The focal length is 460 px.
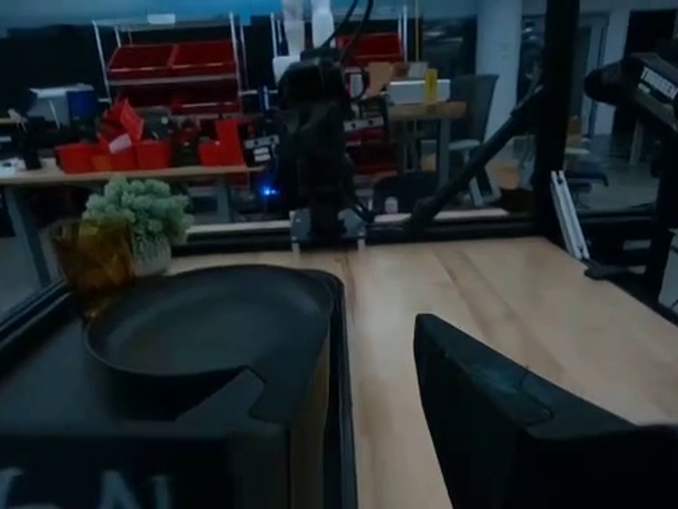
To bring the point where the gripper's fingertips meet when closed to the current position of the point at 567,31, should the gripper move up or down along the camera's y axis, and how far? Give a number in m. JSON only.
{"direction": "up", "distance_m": 0.344}

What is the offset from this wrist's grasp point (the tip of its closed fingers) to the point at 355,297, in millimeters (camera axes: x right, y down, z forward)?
(10, 33, 456)

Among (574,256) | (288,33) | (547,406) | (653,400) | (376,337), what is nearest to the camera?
(547,406)

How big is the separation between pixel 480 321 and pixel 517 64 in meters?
4.820

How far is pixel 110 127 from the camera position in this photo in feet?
7.071

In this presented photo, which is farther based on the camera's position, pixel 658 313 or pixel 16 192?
pixel 16 192

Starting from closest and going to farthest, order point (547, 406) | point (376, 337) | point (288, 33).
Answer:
point (547, 406) < point (376, 337) < point (288, 33)

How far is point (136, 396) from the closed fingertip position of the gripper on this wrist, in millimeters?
351

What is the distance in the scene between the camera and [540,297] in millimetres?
541

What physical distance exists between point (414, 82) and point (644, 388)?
2010 mm

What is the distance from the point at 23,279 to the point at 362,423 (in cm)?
325.8

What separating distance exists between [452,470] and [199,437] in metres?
0.065

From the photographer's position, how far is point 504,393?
0.067 m

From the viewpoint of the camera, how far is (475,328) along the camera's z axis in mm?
480

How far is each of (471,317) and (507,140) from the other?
1.138ft

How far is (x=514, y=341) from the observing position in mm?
451

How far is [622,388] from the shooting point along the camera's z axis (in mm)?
374

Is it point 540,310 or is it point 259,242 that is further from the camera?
point 259,242

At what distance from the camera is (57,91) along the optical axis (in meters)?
3.440

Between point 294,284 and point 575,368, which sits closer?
point 575,368

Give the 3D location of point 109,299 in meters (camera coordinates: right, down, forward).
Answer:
(-0.270, 0.052, 0.534)

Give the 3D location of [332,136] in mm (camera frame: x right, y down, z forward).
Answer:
(-7, -138, 536)

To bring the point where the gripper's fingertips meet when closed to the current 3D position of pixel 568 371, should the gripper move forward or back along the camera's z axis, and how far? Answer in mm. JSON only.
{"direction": "forward", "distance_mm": 291}

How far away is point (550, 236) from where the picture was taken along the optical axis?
0.742 metres

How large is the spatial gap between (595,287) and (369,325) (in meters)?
0.290

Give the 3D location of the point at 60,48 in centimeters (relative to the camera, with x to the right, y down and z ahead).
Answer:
(-265.1, -195.3, 431.7)

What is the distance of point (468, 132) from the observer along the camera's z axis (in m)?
2.543
